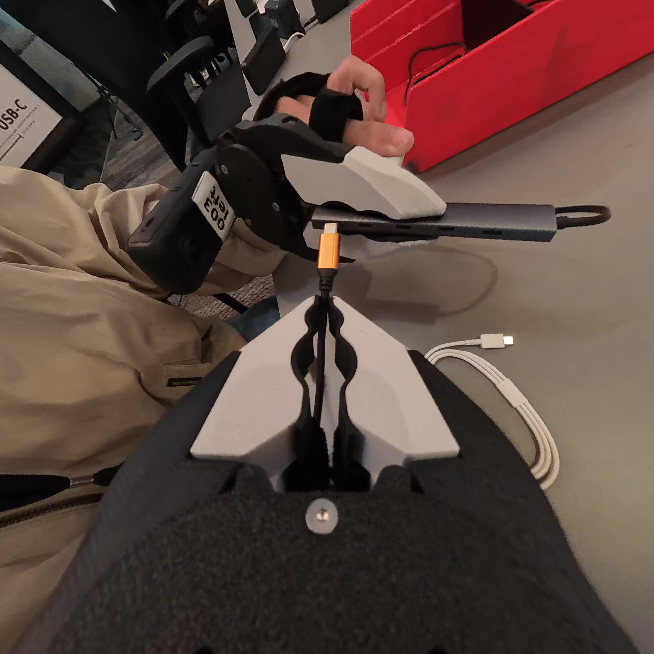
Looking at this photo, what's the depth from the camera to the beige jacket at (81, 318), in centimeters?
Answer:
Maybe 24.4 centimeters.
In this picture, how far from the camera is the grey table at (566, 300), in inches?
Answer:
Looks like 9.0 inches.
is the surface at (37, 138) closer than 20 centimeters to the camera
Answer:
No
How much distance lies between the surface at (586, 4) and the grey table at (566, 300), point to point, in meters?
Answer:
It's about 0.241 meters.
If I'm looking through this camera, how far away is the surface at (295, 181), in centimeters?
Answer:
The depth is 16.1 centimeters.
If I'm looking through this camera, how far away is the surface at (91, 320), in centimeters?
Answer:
The camera is 25.0 centimeters from the surface at (91, 320).
